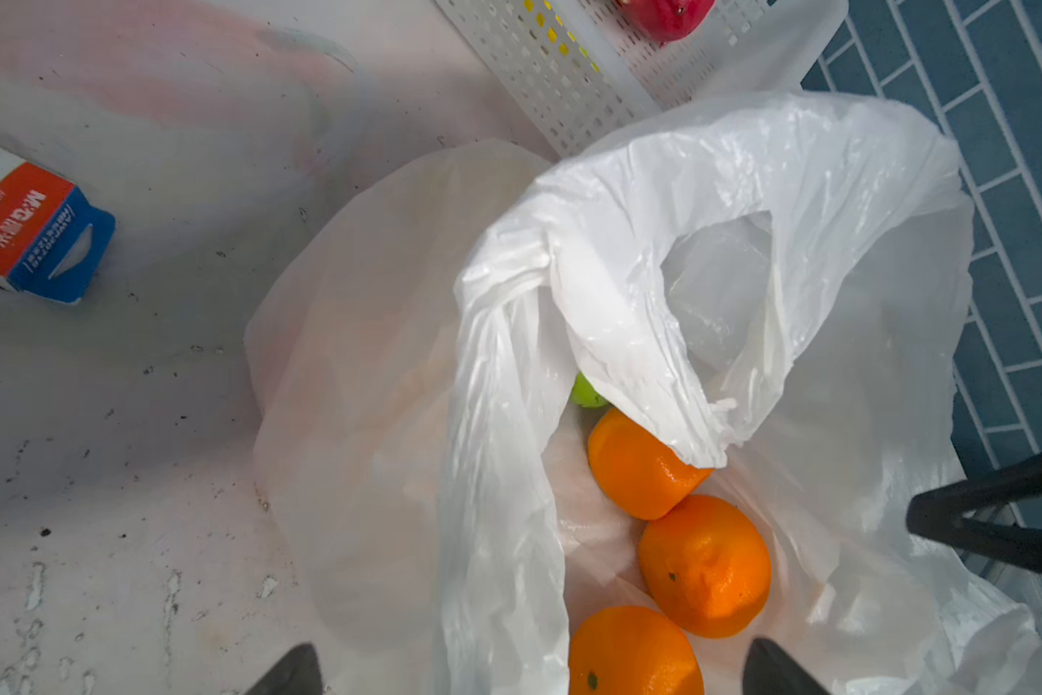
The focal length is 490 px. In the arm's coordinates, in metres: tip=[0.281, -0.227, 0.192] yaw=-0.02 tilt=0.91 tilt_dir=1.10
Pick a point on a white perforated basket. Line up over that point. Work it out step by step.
White perforated basket: pixel (588, 77)
Going straight down, the gripper lands at: (353, 585)
Error right in the image ≈ 0.092 m
Error up in the image ≈ 0.270 m
Image right, in the arm's axes = (cos(yaw), sin(yaw)) = (cos(-0.02), sin(-0.02)) = (1.000, -0.020)
Image up, in the arm's axes = (-sin(yaw), cos(yaw)) = (0.020, 1.000)
Move = error right · image right + error up · image up = 0.092 · (1.000, -0.020) + 0.270 · (0.020, 1.000) = (0.097, 0.268) m
Target = tip + move = (0.281, -0.227) + (0.097, 0.268) = (0.378, 0.041) m
Distance to move = √(0.097² + 0.268²) = 0.285 m
Lined up before moving (within 0.02 m)? 0.285 ≥ 0.02, so no
